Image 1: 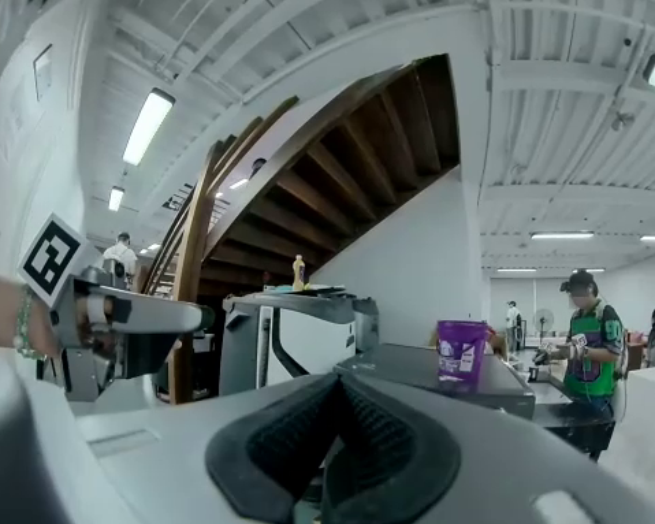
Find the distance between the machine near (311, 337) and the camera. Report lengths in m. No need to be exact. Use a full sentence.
The z-distance from the camera to the machine near (311, 337) is 0.9 m.

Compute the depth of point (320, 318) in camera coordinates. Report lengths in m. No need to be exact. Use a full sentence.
From where the picture was taken, point (320, 318) is about 0.9 m away.

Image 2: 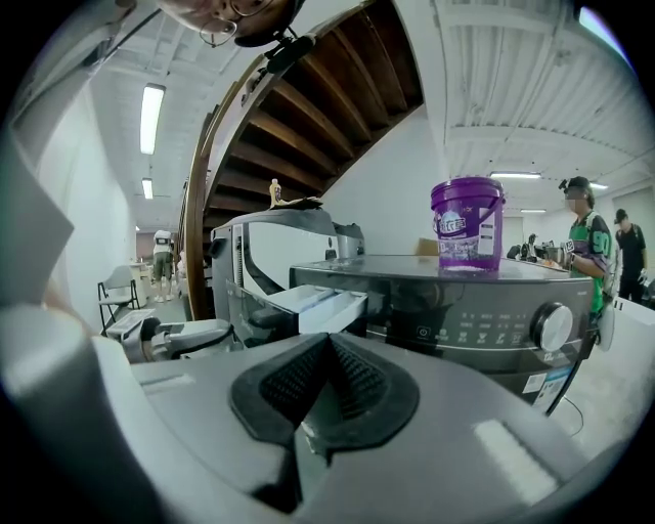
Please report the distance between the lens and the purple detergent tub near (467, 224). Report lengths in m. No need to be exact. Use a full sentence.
In camera coordinates, the purple detergent tub near (467, 224) has a depth of 0.2 m.

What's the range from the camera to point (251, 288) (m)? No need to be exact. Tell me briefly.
The camera's distance to point (251, 288) comes out to 0.6 m.

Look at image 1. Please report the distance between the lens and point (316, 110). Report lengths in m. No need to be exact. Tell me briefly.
The distance from the camera to point (316, 110) is 1.3 m.

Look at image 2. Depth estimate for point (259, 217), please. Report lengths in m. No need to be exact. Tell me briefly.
The photo places point (259, 217) at a depth of 0.6 m.

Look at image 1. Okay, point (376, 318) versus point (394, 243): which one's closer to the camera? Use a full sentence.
Between point (376, 318) and point (394, 243), the one that comes first in depth is point (376, 318).

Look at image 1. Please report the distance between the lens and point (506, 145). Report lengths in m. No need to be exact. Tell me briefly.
In camera coordinates, point (506, 145) has a depth of 1.5 m.

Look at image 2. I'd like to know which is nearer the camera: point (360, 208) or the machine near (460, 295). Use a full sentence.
Between the machine near (460, 295) and point (360, 208), the nearer to the camera turns out to be the machine near (460, 295).

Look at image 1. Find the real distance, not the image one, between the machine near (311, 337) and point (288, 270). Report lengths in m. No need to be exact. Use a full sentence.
The distance separating the machine near (311, 337) and point (288, 270) is roughly 1.5 m.

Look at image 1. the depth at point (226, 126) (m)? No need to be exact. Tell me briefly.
Point (226, 126) has a depth from the camera of 1.5 m.

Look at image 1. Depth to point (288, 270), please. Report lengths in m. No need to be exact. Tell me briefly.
The z-distance from the camera to point (288, 270) is 2.3 m.

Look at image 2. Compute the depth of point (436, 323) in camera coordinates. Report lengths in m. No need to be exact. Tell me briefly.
Point (436, 323) sits 0.2 m from the camera.

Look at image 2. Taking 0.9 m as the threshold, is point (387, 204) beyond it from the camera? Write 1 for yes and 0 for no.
1

